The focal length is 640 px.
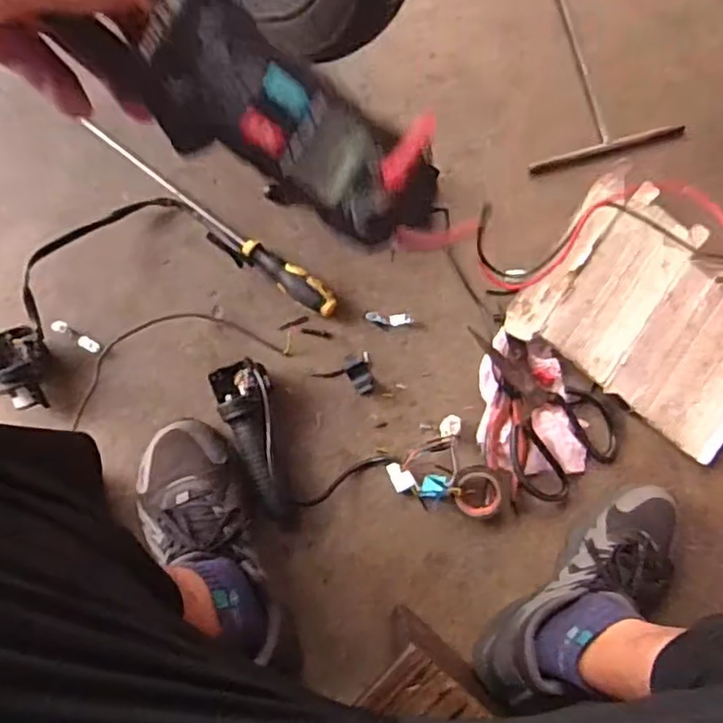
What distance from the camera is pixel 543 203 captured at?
774mm

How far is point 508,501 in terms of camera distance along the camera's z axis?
2.287ft

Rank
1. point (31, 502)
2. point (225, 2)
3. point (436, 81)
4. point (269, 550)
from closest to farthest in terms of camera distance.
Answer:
point (225, 2) < point (31, 502) < point (269, 550) < point (436, 81)

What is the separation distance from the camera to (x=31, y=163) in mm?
735

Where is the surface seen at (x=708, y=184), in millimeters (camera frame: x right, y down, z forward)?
(429, -215, 797)

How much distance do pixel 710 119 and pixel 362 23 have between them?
46.5cm

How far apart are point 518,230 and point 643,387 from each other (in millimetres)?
234

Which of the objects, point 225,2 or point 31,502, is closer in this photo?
point 225,2

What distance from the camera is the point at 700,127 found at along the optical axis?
2.613 ft

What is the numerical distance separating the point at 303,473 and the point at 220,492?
9.8cm

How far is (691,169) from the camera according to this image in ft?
2.555

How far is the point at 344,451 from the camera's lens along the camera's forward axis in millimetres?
705

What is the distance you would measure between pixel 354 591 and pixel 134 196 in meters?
0.490

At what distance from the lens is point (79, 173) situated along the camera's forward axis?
74.5 centimetres

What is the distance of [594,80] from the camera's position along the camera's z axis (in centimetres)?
79.3

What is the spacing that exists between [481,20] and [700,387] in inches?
19.65

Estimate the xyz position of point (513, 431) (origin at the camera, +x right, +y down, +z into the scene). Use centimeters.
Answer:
(17.0, 8.0, 70.1)

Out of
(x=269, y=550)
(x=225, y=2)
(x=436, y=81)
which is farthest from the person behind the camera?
(x=436, y=81)

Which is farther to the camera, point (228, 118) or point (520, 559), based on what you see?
point (520, 559)

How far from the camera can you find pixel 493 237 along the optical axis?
29.92 inches

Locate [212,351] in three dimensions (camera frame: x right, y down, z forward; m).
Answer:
(-0.156, -0.007, 0.707)

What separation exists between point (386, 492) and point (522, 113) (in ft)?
1.526

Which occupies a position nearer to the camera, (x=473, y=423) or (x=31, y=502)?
(x=31, y=502)
